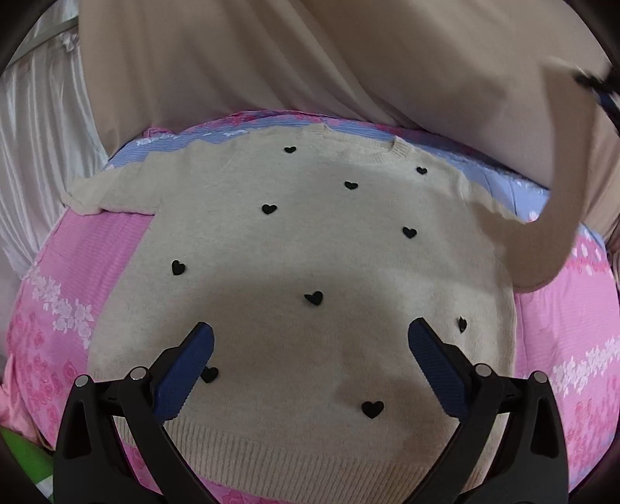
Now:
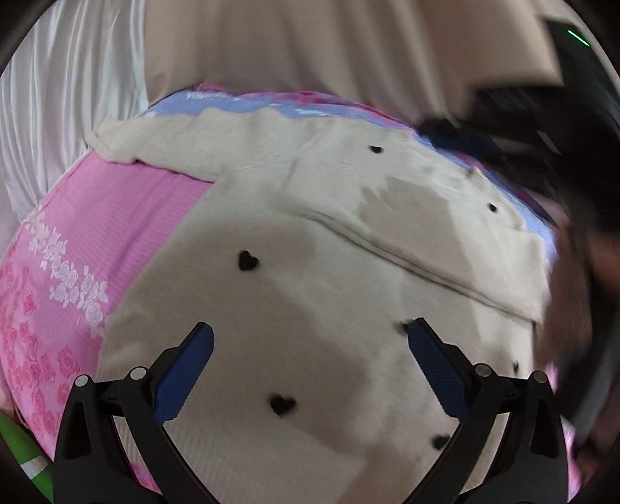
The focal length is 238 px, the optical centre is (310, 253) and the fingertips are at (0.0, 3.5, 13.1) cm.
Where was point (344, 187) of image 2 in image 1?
[262, 191]
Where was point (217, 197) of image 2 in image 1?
[158, 224]
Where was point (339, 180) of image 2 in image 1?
[257, 187]
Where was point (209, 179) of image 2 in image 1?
[153, 212]
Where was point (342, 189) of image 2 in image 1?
[260, 194]
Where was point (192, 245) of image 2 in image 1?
[144, 265]
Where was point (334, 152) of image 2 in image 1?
[251, 163]
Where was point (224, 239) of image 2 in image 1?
[164, 255]
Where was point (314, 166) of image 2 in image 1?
[234, 179]
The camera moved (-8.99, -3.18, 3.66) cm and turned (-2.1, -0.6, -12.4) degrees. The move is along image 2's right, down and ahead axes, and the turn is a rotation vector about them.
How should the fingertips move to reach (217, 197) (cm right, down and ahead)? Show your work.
Match in image 1: (158, 224)
Lens distortion: too large to triangulate
Depth ≈ 24.3 cm
Right of the camera ≈ -10.3 cm
Down from the camera ≈ -6.1 cm
Offset = (right, down, depth) - fingertips = (-10.3, -6.1, 24.3) - (0.0, 3.5, 13.1) = (-10.3, -9.6, 11.2) cm
Would the fingertips close on that exact spot? no
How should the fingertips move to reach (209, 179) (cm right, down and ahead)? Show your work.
Match in image 1: (153, 212)
Lens distortion: too large to triangulate
Depth ≈ 26.7 cm
Right of the camera ≈ -12.6 cm
Down from the camera ≈ -9.2 cm
Offset = (right, down, depth) - fingertips = (-12.6, -9.2, 26.7) - (0.0, 3.5, 13.1) = (-12.6, -12.7, 13.6) cm
Would the fingertips close on that exact spot? no
